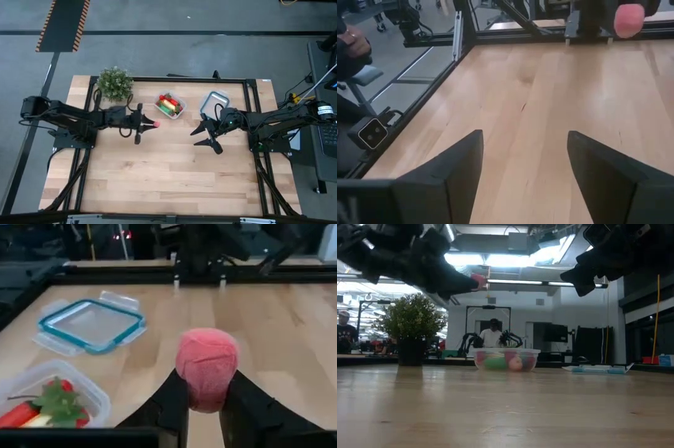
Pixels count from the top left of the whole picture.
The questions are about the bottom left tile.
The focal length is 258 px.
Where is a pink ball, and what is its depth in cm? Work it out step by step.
Location: (206, 366)
Edge pixels: (195, 409), (214, 328)
Size in pixels = sqrt((214 - 195)^2 + (409 - 328)^2) = 83 px
Physical size: about 3.0 cm
Distance from the camera = focal length * physical size / size in pixels = 258 * 3.0 / 83 = 9.3 cm
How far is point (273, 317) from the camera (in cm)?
47.5
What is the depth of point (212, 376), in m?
0.09
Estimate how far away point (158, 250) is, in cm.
90.3
